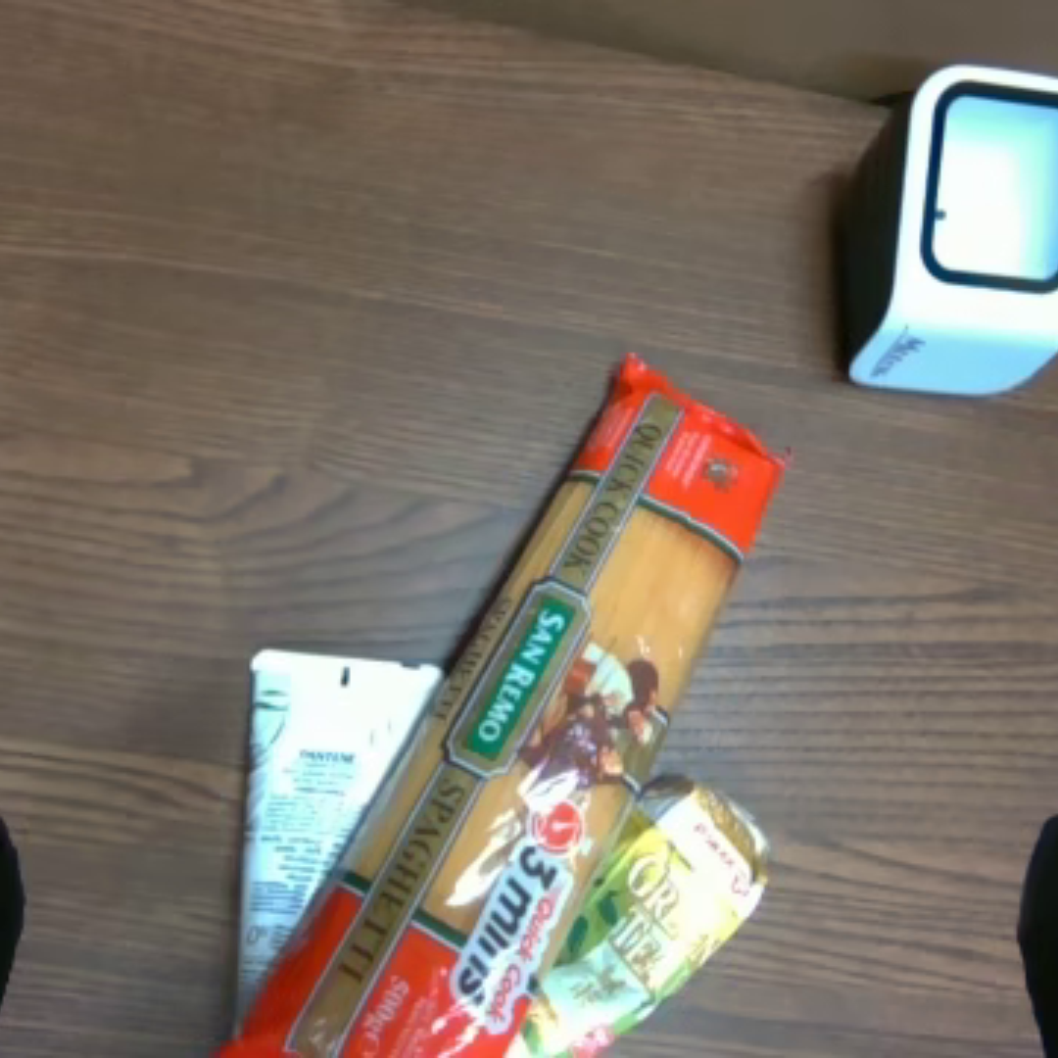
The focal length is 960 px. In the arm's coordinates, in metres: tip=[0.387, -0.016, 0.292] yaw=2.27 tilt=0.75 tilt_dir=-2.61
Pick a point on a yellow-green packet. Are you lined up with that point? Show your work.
Yellow-green packet: pixel (674, 891)
Where the gripper would land, going straight down: (389, 821)
Error right in the picture ≈ 0.103 m
Error up in the picture ≈ -0.023 m
Picture right, in the arm's axes = (cos(yaw), sin(yaw)) = (cos(2.27), sin(2.27)) = (-0.644, 0.765)
Picture up, in the arm's axes = (-sin(yaw), cos(yaw)) = (-0.765, -0.644)
Move = error right × picture right + error up × picture up = 0.103 × (-0.644, 0.765) + (-0.023) × (-0.765, -0.644) = (-0.049, 0.094) m
Target = tip + move = (0.387, -0.016) + (-0.049, 0.094) = (0.338, 0.078) m
Distance to move = √((-0.049)² + 0.094²) = 0.106 m
Lined up (within 0.02 m)? 0.106 ≥ 0.02, so no
